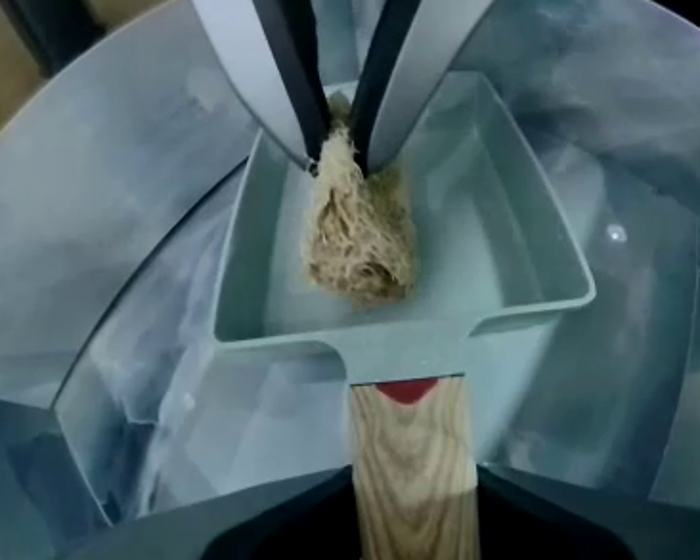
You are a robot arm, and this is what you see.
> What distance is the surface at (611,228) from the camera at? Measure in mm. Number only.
139
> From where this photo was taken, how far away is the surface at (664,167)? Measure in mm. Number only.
133
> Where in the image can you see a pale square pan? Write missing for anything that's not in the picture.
(528,253)
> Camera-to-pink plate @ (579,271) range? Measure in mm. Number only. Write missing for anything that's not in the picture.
missing
